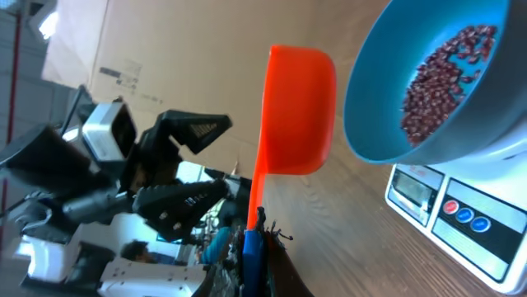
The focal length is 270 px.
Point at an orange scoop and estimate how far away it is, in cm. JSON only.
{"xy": [300, 83], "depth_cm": 10.8}
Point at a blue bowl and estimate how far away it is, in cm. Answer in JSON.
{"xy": [417, 23], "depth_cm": 26.0}
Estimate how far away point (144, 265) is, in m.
0.52
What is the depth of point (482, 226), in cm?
20.3
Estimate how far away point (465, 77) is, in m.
0.22
